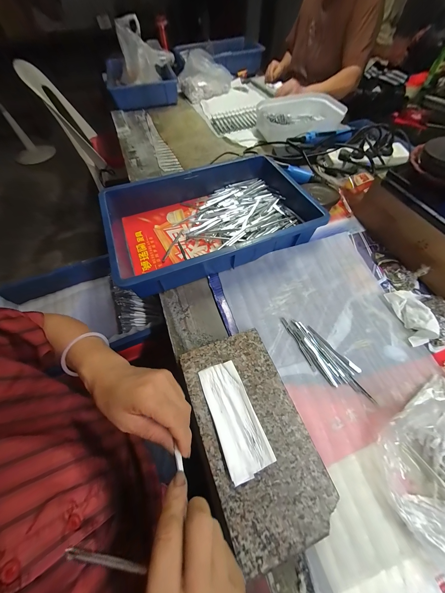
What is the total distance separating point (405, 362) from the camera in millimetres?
334

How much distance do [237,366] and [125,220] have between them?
1.493 feet

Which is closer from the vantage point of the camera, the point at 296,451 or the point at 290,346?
the point at 296,451

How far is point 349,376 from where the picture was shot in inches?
12.55

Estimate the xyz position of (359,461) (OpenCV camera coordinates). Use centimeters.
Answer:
(18.4, 22.3, 26.8)

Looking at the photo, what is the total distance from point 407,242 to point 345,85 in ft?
2.831

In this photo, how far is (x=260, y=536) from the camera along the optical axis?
0.705ft

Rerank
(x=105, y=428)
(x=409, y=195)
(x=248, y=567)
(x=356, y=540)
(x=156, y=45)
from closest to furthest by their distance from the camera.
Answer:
(x=248, y=567)
(x=356, y=540)
(x=105, y=428)
(x=409, y=195)
(x=156, y=45)

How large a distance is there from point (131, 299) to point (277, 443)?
456 millimetres

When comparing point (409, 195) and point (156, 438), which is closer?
point (156, 438)

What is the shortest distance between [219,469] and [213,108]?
51.27 inches

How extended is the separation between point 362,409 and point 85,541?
1.203 feet

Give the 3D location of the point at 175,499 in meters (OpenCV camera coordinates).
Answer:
(-0.039, 0.170, 0.167)

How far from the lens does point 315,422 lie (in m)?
0.291

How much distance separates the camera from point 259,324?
0.367m

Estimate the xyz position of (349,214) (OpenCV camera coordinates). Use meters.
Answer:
(0.329, -0.213, 0.514)

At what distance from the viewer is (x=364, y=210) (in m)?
0.485

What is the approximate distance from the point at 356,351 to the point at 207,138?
0.858 meters

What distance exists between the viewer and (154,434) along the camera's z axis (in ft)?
0.676

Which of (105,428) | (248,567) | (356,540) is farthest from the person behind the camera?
(105,428)

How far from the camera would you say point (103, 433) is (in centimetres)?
29.5

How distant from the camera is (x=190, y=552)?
0.143 m

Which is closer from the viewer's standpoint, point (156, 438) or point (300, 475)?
point (156, 438)
